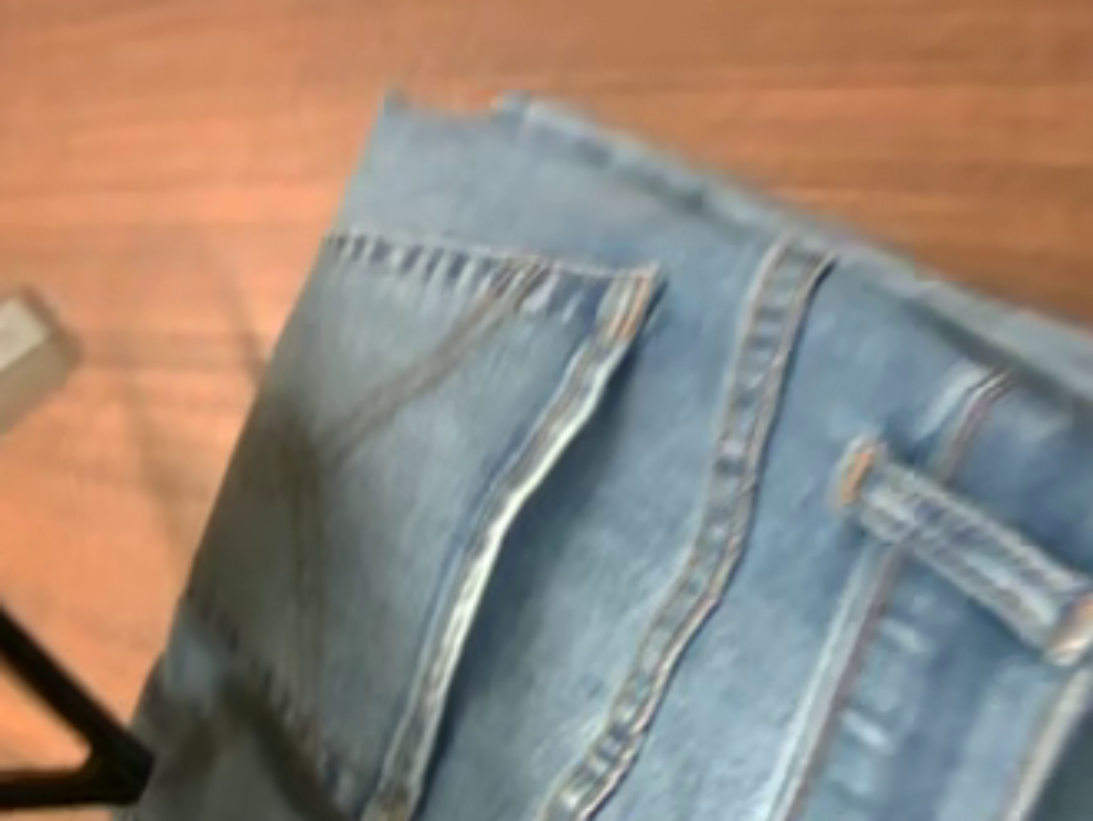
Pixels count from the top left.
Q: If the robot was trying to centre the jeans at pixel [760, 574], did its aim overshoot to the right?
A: No
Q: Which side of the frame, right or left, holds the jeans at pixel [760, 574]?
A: Right
